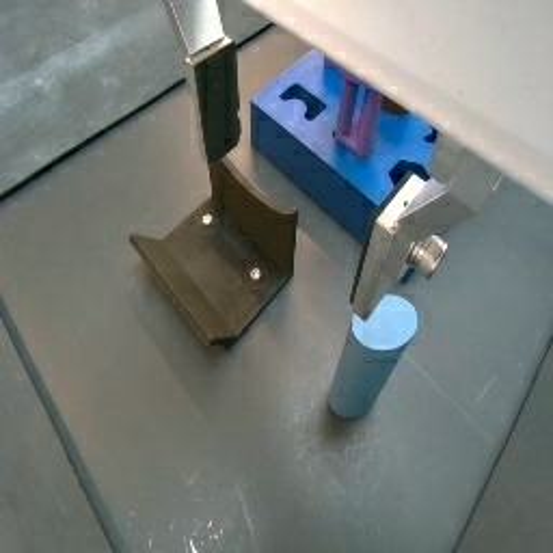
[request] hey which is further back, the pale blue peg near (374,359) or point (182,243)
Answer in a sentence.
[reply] The more distant is point (182,243).
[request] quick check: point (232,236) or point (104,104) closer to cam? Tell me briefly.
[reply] Closer: point (232,236)
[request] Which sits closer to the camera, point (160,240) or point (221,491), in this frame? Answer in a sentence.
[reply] That would be point (221,491).
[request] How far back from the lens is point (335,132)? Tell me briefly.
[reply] 0.356 metres from the camera.
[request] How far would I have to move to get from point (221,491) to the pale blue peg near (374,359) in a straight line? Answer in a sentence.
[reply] My estimate is 0.143 metres.
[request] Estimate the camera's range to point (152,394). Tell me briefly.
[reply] Roughly 0.292 metres from the viewpoint.
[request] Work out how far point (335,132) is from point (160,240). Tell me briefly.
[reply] Around 0.203 metres.
